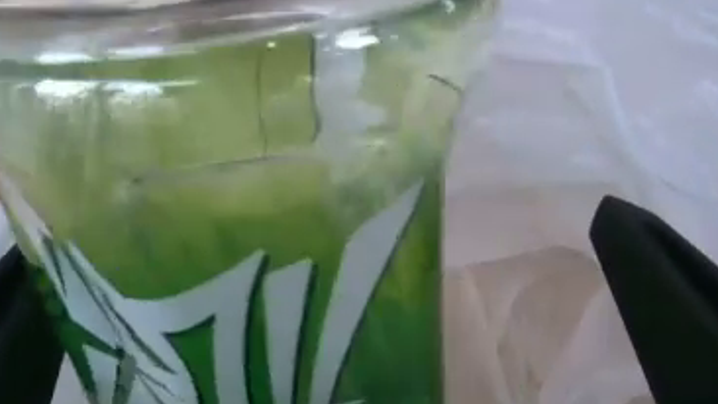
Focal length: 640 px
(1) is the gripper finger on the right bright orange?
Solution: no, it's black
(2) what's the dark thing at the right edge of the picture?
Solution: it's one of the gripper's fingers.
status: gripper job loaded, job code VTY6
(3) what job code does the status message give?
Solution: the job code is VTY6.
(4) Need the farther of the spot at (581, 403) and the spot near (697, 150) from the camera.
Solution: spot at (581, 403)
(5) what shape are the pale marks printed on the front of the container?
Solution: jagged, pointed streaks
